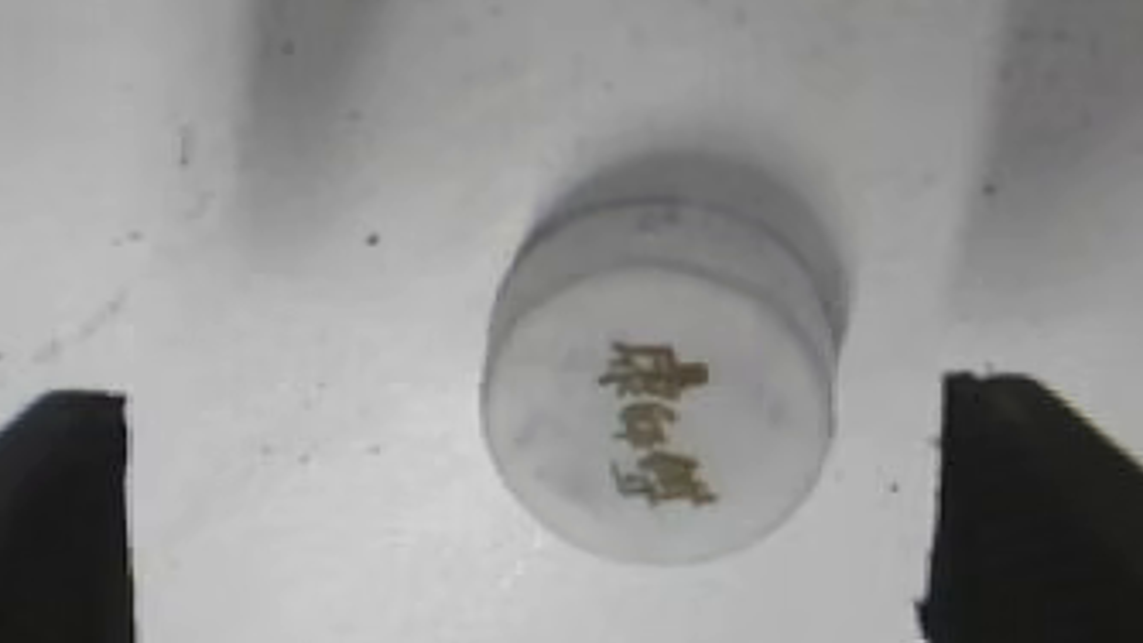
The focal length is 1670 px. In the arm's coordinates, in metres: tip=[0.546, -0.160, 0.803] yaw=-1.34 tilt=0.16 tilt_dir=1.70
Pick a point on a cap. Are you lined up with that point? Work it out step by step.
Cap: pixel (665, 377)
Where the gripper would land: (562, 395)
Offset right in the image ≈ 0.009 m
Offset up in the image ≈ 0.002 m
Image right, in the arm's axes = (cos(yaw), sin(yaw)) = (cos(-1.34), sin(-1.34)) = (0.229, -0.973)
Image up, in the arm's axes = (-sin(yaw), cos(yaw)) = (0.973, 0.229)
Move = offset right * image right + offset up * image up = 0.009 * (0.229, -0.973) + 0.002 * (0.973, 0.229) = (0.004, -0.008) m
Target = tip + move = (0.546, -0.160) + (0.004, -0.008) = (0.550, -0.168) m
Length of the move = sqrt(0.004^2 + (-0.008)^2) = 0.009 m
Lined up (within 0.02 m)? 0.009 < 0.02, so yes
